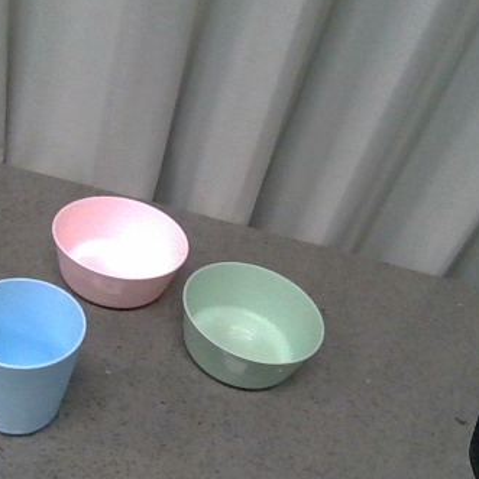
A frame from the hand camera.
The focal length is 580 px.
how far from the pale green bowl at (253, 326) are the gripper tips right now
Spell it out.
four hundred twenty-six millimetres
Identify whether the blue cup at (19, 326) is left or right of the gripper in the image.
left
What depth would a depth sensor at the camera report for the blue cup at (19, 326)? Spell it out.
four hundred one millimetres
